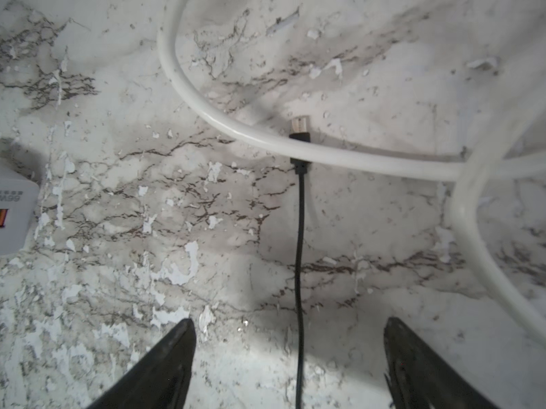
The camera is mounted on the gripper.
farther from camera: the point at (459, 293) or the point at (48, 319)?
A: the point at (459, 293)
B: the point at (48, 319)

B

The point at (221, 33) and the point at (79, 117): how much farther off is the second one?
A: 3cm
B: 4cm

A

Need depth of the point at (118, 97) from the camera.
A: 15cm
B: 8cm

A

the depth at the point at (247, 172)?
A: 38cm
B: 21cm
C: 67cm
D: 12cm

D

